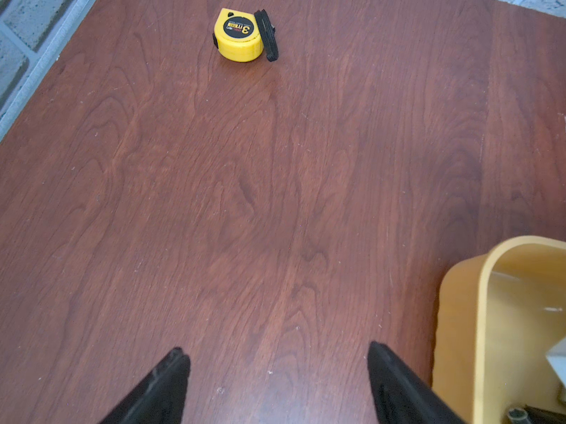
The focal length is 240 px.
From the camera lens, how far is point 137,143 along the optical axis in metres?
0.27

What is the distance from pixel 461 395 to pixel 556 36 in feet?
1.51

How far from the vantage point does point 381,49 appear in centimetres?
31.2

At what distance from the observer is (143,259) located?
233 mm

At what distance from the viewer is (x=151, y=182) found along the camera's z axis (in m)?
0.25

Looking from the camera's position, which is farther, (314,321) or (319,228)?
(319,228)

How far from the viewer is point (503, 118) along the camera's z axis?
291 mm

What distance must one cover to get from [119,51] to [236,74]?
0.494ft

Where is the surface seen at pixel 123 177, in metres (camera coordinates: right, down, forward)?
(-0.171, -0.034, 0.254)

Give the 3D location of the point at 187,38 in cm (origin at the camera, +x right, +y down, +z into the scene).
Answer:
(-12.3, -20.8, 30.6)

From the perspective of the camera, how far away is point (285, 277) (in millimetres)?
233

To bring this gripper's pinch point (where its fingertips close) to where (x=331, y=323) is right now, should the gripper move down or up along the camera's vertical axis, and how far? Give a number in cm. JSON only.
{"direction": "down", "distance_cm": 4.8}

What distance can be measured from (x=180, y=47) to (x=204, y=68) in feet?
0.14

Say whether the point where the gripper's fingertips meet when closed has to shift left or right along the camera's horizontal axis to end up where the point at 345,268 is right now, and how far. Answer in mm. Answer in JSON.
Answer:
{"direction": "right", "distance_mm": 62}

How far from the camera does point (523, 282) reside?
0.24 metres

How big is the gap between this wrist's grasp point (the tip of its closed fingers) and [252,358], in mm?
142

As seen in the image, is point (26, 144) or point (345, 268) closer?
point (345, 268)

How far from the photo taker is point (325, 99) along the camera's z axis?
288 millimetres

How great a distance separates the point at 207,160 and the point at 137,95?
0.386ft

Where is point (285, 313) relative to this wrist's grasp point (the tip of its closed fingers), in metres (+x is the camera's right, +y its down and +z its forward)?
(0.002, 0.039, 0.129)

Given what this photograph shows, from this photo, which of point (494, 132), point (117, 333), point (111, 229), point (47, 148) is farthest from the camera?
point (494, 132)

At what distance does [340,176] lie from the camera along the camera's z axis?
0.862 feet

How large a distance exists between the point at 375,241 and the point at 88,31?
0.43 meters

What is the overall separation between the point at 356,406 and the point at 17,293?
0.33 metres

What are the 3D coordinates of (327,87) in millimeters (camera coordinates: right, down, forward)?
(54, -143, 293)

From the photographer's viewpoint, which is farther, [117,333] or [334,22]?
[334,22]

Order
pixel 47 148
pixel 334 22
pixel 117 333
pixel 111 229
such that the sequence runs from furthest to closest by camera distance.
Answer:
pixel 334 22
pixel 47 148
pixel 111 229
pixel 117 333
